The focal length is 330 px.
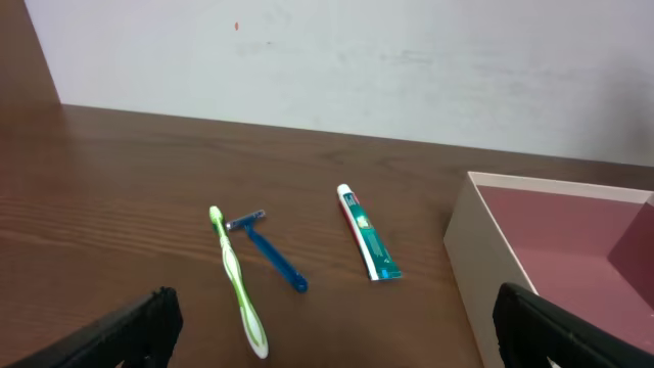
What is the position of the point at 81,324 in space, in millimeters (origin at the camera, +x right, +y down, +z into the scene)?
(-194, 110, 257)

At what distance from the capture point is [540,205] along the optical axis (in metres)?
0.343

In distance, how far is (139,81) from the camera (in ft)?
1.965

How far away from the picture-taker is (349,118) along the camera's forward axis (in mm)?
602

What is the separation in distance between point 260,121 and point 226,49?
0.134m

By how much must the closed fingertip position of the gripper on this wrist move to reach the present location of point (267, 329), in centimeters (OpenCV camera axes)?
(-4.9, 8.3, 17.2)

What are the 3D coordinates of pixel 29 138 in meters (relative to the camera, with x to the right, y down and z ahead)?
(-0.465, -0.071, 0.508)

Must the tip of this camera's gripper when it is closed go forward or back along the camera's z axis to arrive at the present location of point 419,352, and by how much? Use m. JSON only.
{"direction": "forward", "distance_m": 0.165}

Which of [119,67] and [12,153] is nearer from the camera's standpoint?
[12,153]

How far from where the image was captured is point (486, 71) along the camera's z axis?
539mm

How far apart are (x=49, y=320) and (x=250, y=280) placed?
156 mm

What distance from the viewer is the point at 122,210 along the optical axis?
1.246ft

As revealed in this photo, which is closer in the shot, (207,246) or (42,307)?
(42,307)

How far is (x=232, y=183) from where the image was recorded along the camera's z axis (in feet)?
1.458

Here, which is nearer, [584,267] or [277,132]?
[584,267]

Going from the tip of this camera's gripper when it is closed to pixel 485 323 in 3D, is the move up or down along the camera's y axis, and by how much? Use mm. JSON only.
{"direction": "down", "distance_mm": 73}

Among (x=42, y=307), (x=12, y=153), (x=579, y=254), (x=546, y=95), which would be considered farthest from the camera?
(x=546, y=95)

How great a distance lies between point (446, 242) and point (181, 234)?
0.287m

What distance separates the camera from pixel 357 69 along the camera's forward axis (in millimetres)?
555

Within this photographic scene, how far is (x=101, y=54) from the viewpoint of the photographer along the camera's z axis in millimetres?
579

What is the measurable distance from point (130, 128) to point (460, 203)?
0.539m

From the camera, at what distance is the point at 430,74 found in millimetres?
549

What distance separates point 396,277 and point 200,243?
0.664ft

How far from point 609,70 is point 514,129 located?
6.20 inches

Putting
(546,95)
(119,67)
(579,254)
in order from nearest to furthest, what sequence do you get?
(579,254), (546,95), (119,67)

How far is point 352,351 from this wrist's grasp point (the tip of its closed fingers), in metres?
0.188

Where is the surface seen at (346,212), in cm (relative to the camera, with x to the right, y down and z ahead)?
(2.0, 3.1, 38.1)
